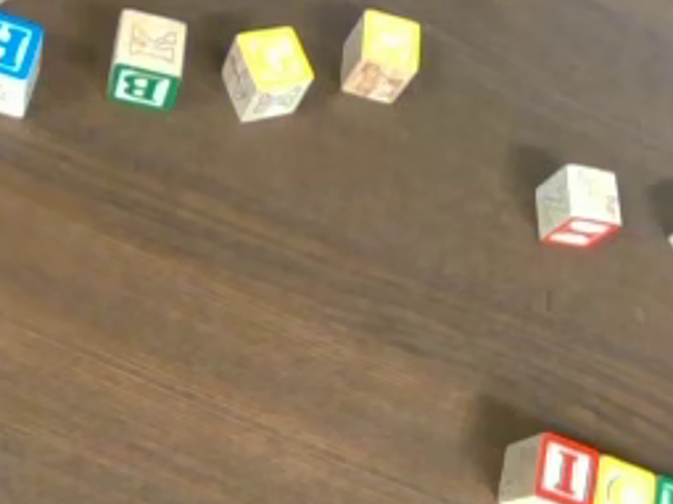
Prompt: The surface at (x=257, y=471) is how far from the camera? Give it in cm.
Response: 35.9 centimeters

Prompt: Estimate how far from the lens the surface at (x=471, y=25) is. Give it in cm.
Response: 51.0 centimeters

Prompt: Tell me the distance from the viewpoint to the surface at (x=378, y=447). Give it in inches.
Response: 15.1 inches

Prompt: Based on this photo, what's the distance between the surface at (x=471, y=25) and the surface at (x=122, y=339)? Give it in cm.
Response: 27.9 centimeters

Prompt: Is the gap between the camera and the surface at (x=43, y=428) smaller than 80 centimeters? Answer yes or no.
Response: yes

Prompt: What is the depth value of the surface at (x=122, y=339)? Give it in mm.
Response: 361 millimeters

